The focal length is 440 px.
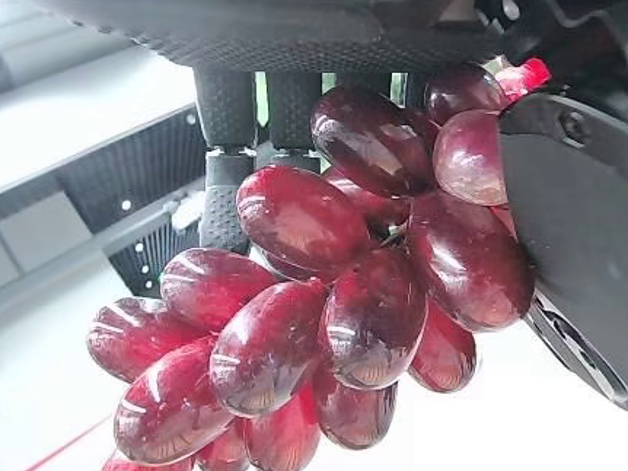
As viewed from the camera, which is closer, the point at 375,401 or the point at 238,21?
the point at 238,21

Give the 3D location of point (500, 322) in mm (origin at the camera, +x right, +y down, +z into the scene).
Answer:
(35, 16, 85)

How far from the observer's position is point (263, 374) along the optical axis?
0.278 ft

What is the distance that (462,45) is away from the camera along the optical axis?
8.3cm

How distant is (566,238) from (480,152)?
0.02 m

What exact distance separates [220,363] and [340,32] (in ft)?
0.20

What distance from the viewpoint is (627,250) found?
0.06 metres

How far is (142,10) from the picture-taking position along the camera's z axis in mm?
63

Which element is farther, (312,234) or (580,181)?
(312,234)

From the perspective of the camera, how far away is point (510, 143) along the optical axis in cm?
7.4

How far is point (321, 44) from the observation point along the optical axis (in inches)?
3.22

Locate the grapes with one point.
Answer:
(312,322)

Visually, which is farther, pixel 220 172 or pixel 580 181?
pixel 220 172

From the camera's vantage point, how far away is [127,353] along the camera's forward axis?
0.10m

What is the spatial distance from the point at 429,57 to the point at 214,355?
7.4 cm

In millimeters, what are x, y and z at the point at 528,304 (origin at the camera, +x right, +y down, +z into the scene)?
(41, 13, 85)

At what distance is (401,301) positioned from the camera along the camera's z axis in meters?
0.09
